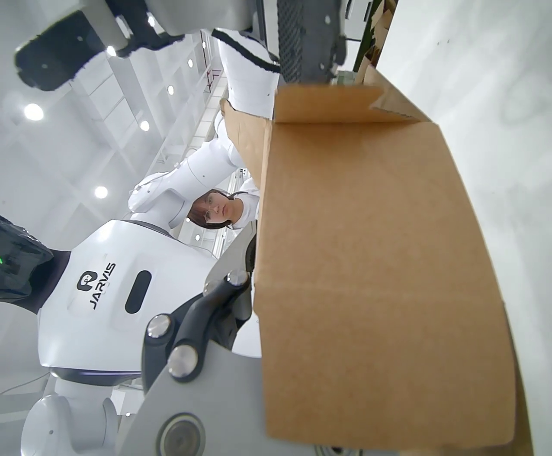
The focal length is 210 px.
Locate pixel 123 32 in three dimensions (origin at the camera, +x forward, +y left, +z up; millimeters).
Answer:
(95, 82, 105)

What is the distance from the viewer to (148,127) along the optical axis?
4.400m

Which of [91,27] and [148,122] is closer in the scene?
[91,27]

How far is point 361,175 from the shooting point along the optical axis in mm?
73

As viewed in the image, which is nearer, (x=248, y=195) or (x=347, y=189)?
(x=347, y=189)

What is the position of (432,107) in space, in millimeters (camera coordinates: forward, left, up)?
(278, -226, 173)

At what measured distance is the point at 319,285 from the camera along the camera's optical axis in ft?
0.190

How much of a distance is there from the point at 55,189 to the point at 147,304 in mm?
4163

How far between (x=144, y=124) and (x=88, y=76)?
1.337 meters

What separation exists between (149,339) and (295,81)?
0.124m

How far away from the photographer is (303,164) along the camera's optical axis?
7.7 cm

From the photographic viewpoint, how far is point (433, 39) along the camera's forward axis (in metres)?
0.260

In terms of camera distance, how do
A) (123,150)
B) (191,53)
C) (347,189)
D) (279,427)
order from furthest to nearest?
(191,53), (123,150), (347,189), (279,427)

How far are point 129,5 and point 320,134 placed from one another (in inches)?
4.64

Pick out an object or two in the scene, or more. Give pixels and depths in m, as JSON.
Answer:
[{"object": "wall", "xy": [489, 132], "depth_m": 0.197}]

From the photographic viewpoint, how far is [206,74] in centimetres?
571.6

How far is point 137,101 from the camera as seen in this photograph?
4.002 metres

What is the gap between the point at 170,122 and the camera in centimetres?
499.4
